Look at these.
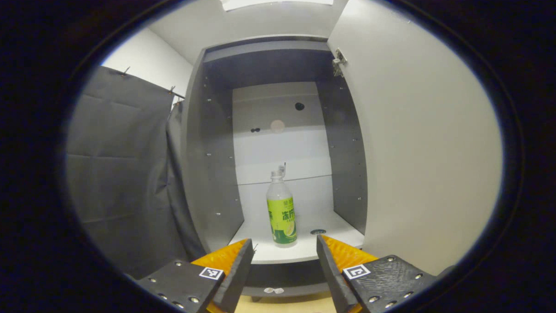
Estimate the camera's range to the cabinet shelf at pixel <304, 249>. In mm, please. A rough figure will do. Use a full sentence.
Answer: Relative to the camera, the cabinet shelf at pixel <304, 249> sits at a depth of 313mm.
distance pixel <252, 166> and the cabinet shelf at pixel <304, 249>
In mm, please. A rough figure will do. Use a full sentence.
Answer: The distance of pixel <252, 166> from the cabinet shelf at pixel <304, 249> is about 379mm.
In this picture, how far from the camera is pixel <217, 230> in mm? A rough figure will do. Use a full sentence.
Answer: Pixel <217, 230> sits 312mm from the camera.
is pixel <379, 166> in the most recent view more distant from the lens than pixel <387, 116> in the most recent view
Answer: Yes.
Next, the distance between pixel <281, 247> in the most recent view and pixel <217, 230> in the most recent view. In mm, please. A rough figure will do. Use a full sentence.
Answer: The 3D distance between pixel <281, 247> in the most recent view and pixel <217, 230> in the most recent view comes to 180mm.
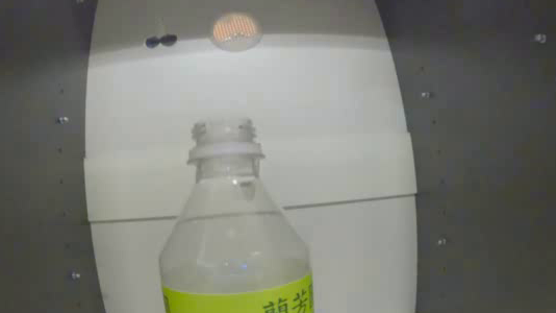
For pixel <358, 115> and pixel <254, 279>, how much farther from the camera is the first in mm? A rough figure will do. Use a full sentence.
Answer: From the viewpoint, pixel <358, 115> is farther than pixel <254, 279> by approximately 267mm.
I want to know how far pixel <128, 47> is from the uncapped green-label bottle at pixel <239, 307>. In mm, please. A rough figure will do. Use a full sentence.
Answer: distance from pixel <128, 47> to the uncapped green-label bottle at pixel <239, 307> is roughly 359mm
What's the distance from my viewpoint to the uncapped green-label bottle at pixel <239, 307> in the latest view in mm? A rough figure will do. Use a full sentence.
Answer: The camera is separated from the uncapped green-label bottle at pixel <239, 307> in the latest view by 104mm.
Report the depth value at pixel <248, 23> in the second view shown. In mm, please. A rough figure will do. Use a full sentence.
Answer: From the lens, pixel <248, 23> in the second view shown is about 373mm away.
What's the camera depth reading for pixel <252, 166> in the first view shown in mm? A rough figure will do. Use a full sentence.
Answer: Pixel <252, 166> in the first view shown has a depth from the camera of 558mm.
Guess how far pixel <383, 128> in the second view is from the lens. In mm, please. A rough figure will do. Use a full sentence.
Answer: Pixel <383, 128> in the second view sits 377mm from the camera.
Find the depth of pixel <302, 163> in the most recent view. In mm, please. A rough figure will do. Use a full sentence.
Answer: The distance between the lens and pixel <302, 163> in the most recent view is 356mm.
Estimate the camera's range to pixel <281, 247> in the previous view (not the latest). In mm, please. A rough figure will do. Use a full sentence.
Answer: The estimated depth of pixel <281, 247> in the previous view (not the latest) from the camera is 327mm.
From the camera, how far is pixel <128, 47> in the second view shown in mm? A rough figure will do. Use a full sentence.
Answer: The camera sees pixel <128, 47> in the second view shown at a depth of 348mm.
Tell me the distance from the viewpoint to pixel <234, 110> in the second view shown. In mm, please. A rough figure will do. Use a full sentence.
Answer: The camera depth at pixel <234, 110> in the second view shown is 355mm.
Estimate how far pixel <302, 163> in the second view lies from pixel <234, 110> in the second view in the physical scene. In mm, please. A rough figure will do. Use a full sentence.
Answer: The distance separating pixel <234, 110> in the second view and pixel <302, 163> in the second view is roughly 96mm.
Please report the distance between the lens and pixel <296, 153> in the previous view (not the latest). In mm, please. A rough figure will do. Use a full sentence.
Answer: Relative to the camera, pixel <296, 153> in the previous view (not the latest) sits at a depth of 562mm.
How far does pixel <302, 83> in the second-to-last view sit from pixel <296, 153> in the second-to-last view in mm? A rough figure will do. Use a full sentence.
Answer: A straight line from pixel <296, 153> in the second-to-last view to pixel <302, 83> in the second-to-last view would be 362mm long.
